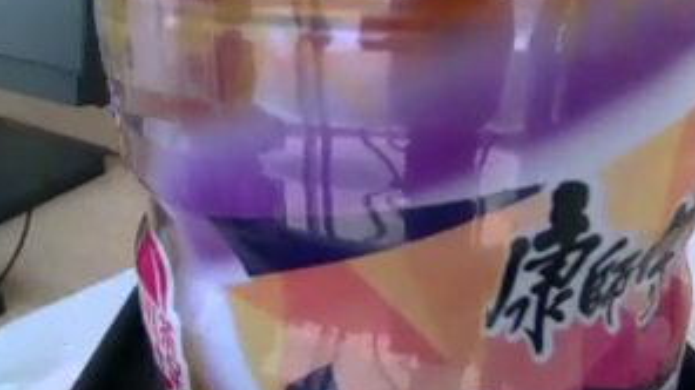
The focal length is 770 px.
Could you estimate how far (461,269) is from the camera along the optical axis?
63 millimetres

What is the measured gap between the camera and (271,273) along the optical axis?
0.217 feet

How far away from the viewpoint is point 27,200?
0.473 meters

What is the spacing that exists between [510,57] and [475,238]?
0.048 feet

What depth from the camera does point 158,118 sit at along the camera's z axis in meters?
0.067

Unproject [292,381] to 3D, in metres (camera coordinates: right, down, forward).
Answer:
(-0.005, 0.017, 0.068)

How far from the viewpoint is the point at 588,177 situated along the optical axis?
0.205 feet

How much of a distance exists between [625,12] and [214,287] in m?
0.041

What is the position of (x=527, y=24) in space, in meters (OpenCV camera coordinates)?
(0.013, -0.012, 0.057)

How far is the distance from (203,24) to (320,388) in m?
0.033

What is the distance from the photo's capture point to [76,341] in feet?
0.706

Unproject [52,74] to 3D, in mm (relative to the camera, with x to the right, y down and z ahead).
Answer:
(-131, -53, 339)

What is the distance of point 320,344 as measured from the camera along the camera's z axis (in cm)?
6.7

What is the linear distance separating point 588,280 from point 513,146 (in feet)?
0.049

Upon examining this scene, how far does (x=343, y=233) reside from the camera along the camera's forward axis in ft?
0.206

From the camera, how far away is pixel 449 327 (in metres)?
0.065
